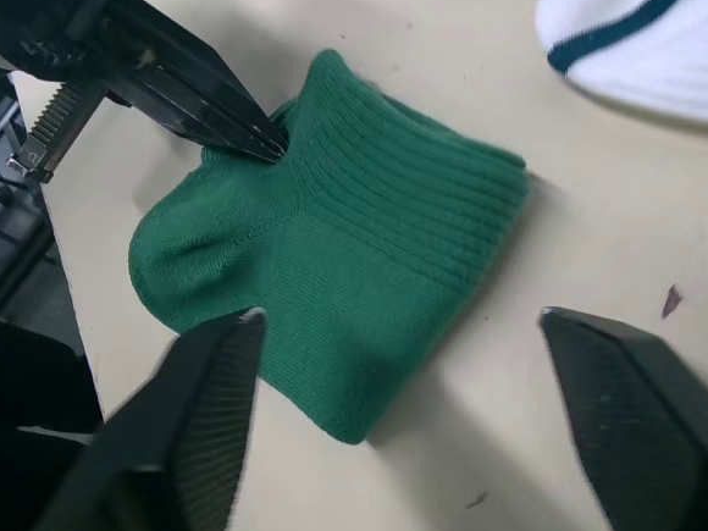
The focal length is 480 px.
[request] Say the depth of point (x=418, y=230).
[reply] Its depth is about 5.1 inches.
[request] How much distance lies between point (x=327, y=348) and point (x=188, y=249), point to point?
[reply] Looks like 2.4 inches.
[request] How far back from the lens is point (x=669, y=317)?
[reply] It's roughly 4.2 inches from the lens.
[request] Camera-wise, point (x=364, y=458) or point (x=188, y=249), which is closer?
[reply] That would be point (x=364, y=458).
[request] distance from camera to point (x=492, y=198)?
[reply] It's roughly 4.7 inches from the lens.
[request] Can you tell how far point (x=95, y=57) is from the camera?
[reply] Depth: 6.1 inches.
[request] Does point (x=327, y=348) fall at a range of less than 10 inches from the camera?
[reply] yes
[request] How far is point (x=364, y=458) located from point (x=95, y=57)?
[reply] 5.9 inches or so.
